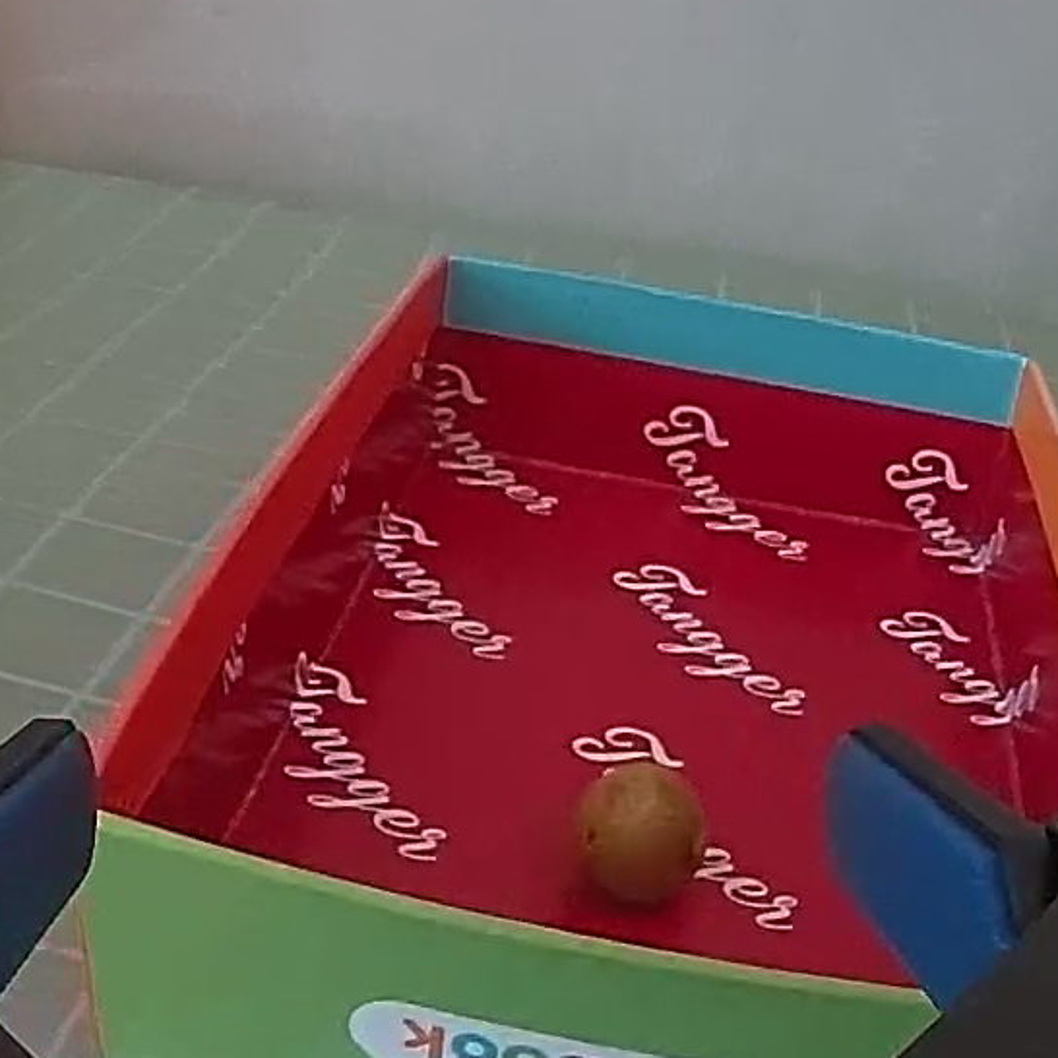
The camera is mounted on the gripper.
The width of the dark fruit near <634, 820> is 1 inch.
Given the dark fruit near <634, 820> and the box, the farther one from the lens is the box.
